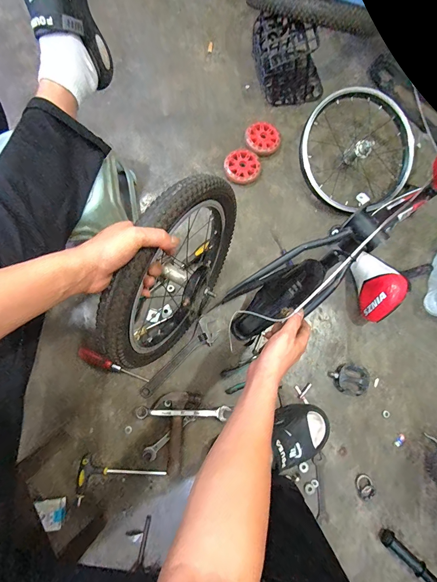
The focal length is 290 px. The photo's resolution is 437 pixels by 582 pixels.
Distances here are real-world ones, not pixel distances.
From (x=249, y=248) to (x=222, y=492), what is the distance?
0.605 meters

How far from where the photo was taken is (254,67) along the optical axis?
921mm

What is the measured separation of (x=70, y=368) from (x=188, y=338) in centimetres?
29.2

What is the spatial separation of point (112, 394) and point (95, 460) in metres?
0.142

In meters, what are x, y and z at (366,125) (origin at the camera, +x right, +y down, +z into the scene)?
(0.436, -0.488, 0.869)

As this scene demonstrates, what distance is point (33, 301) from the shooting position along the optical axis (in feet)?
1.024

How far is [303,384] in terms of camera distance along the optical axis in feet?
2.385

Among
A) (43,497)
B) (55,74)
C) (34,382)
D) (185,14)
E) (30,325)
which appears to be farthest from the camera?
(185,14)

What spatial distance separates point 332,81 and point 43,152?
2.922ft

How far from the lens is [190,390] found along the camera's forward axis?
71.3 centimetres

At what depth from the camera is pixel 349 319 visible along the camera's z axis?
2.518 ft

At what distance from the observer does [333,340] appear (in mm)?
757

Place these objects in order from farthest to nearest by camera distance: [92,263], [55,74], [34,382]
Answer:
[34,382]
[55,74]
[92,263]

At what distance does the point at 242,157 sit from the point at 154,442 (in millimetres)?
771

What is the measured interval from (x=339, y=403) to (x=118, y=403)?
1.748 feet

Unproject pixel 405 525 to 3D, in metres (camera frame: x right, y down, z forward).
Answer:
(0.427, 0.535, 0.673)

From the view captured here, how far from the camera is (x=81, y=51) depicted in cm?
55.0

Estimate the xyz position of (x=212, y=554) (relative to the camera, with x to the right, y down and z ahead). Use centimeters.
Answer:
(-0.6, 23.9, 26.7)

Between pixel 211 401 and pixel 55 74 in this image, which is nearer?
pixel 55 74

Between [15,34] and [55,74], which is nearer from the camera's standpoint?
[55,74]

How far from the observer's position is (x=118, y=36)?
926 millimetres

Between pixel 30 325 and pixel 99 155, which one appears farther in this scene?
pixel 99 155

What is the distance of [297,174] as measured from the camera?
847mm
